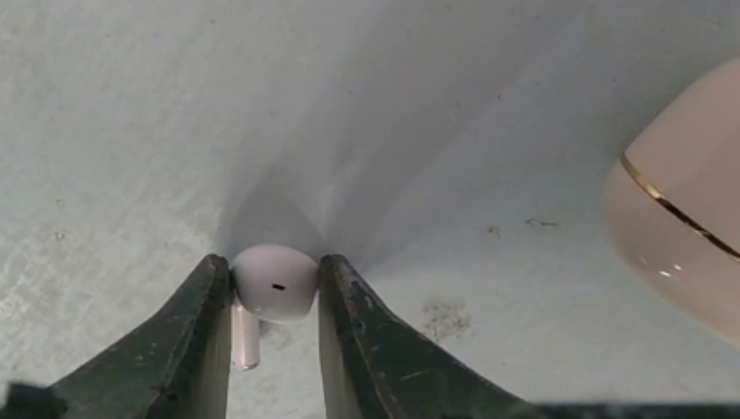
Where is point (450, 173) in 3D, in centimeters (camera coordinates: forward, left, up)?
(14.0, -1.5, 0.7)

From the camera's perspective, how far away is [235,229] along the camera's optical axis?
14.7cm

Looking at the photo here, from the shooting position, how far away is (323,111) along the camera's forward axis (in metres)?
0.134

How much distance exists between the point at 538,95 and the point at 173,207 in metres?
0.073

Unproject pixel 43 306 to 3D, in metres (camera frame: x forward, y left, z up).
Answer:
(0.159, 0.074, -0.022)

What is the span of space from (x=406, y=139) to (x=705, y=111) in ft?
0.158

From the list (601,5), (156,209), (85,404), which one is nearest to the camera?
(85,404)

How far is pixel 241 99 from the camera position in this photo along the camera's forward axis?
133 millimetres

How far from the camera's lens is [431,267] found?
0.151m

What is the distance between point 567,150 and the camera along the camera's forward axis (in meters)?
0.138

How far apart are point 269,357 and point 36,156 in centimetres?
6.7

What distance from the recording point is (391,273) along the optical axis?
15.2 centimetres

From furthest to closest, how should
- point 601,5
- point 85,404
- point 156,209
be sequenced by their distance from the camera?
point 156,209
point 601,5
point 85,404

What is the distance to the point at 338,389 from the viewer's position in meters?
0.121

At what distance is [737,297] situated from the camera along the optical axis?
12.5 cm

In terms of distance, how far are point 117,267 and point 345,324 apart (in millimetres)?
69

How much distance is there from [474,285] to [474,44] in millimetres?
50

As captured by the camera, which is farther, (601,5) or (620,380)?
(620,380)

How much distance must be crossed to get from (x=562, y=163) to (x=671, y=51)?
0.085 ft

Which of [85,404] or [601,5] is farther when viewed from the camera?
[601,5]

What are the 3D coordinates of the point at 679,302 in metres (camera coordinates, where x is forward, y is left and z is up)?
(0.130, -0.051, -0.015)

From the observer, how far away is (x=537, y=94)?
0.132m

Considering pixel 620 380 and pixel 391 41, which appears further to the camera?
pixel 620 380
